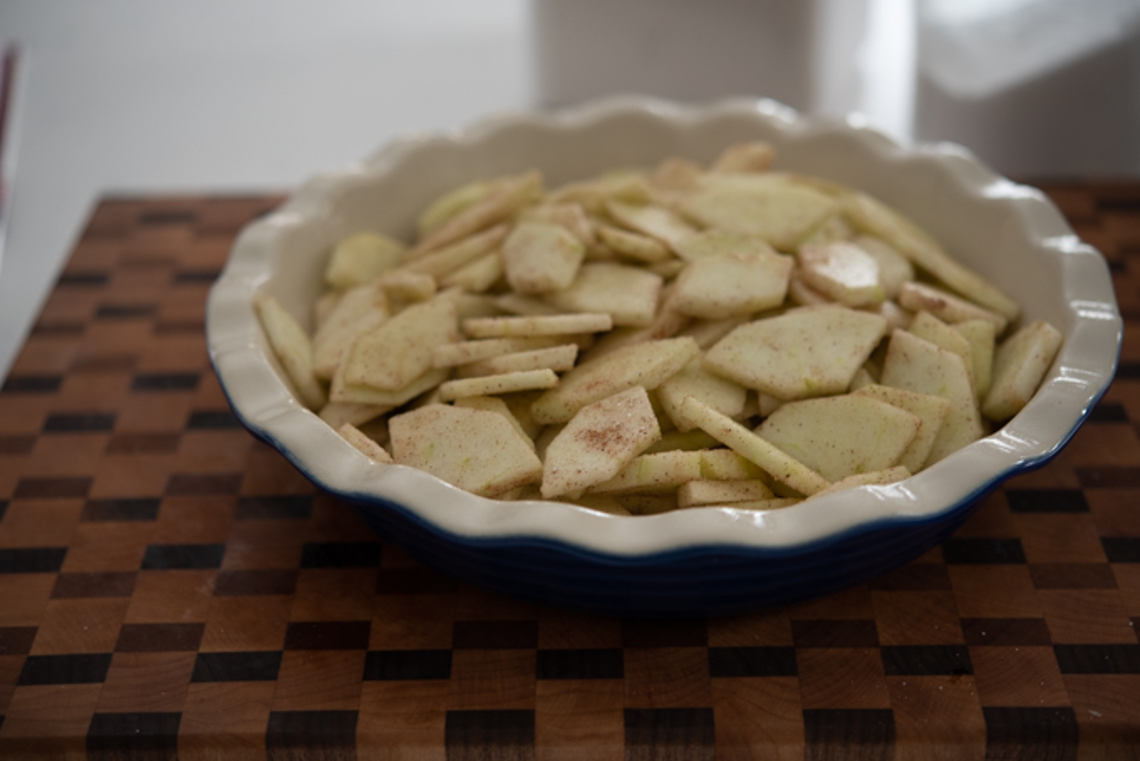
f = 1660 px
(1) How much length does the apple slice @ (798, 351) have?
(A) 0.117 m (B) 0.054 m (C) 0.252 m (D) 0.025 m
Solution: B
